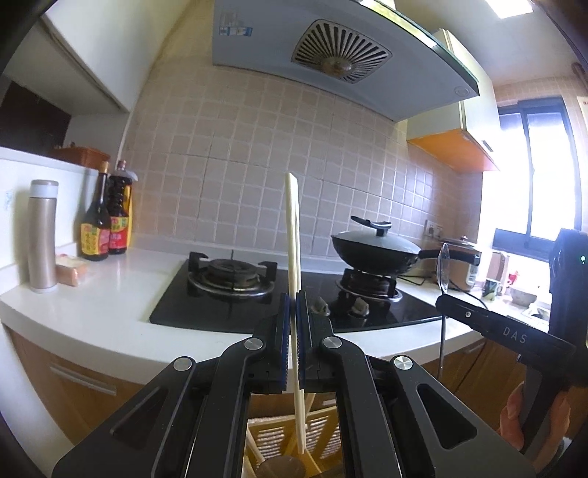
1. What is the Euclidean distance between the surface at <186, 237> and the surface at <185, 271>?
~257 mm
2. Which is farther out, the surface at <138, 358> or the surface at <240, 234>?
The surface at <240, 234>
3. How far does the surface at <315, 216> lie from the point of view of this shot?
~890 mm
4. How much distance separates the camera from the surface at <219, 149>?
~738 mm
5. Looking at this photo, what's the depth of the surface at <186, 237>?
~756 mm
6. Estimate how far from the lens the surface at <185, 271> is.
~543 mm
